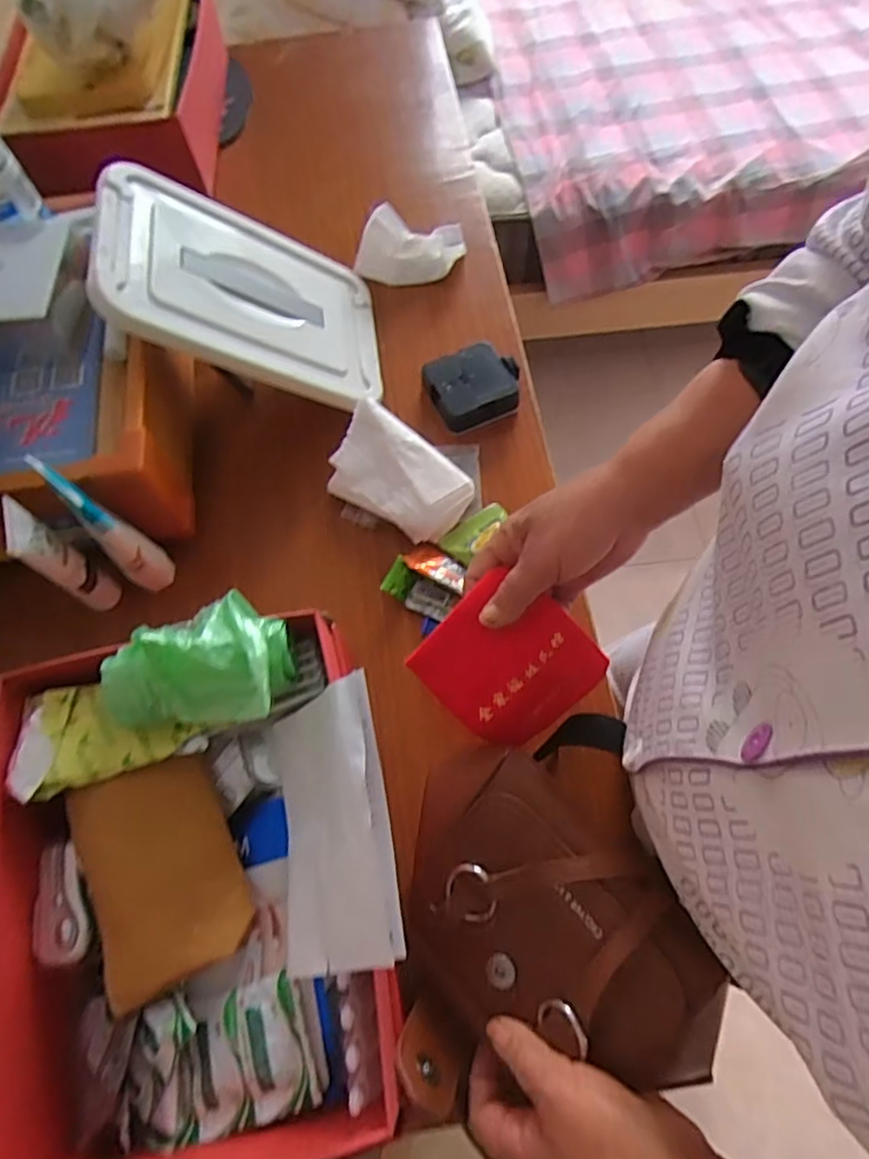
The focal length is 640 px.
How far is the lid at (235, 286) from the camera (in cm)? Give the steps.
Edges: (91, 235), (382, 374)
True size ≈ 28.3 cm
Size in the image = sqrt((382 - 91)^2 + (374 - 235)^2) = 322 px
Distance = focal length * true size / size in the image = 640 * 28.3 / 322 = 56.2 cm
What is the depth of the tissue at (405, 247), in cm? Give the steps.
Edges: (363, 228), (463, 257)
True size ≈ 11.0 cm
Size in the image = sqrt((463 - 363)^2 + (257 - 228)^2) = 104 px
Distance = focal length * true size / size in the image = 640 * 11.0 / 104 = 67.7 cm
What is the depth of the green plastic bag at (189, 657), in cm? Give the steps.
Edges: (100, 704), (287, 627)
True size ≈ 12.2 cm
Size in the image = sqrt((287 - 100)^2 + (704 - 627)^2) = 202 px
Distance = focal length * true size / size in the image = 640 * 12.2 / 202 = 38.7 cm
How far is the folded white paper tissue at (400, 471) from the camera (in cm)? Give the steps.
Edges: (342, 439), (466, 511)
True size ≈ 12.4 cm
Size in the image = sqrt((466 - 342)^2 + (511 - 439)^2) = 143 px
Distance = focal length * true size / size in the image = 640 * 12.4 / 143 = 55.5 cm
